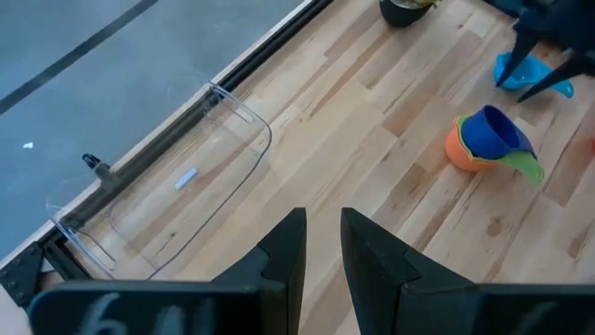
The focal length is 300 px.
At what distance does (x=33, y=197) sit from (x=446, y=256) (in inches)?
66.03

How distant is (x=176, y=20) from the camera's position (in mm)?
1728

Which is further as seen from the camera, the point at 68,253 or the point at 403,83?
the point at 403,83

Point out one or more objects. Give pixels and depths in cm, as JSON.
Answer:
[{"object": "basket", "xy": [186, 186], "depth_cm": 47.1}]

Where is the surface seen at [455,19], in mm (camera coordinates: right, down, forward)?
(313, -303, 599)

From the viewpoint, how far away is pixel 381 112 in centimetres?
52.2

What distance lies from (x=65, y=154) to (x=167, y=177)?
131.3 centimetres

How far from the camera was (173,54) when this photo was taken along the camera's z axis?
1.64m

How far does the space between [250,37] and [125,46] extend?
0.70 m

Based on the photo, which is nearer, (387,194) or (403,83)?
(387,194)

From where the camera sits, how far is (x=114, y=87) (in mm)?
1556

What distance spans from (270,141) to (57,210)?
31.6cm

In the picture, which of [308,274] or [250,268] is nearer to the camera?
[250,268]

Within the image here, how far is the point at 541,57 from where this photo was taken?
0.57m

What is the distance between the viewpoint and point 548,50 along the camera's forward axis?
574 mm

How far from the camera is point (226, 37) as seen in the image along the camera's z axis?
5.516 ft

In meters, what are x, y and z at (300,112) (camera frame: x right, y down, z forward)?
(0.002, -0.100, 0.520)

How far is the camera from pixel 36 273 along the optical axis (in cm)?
40.3
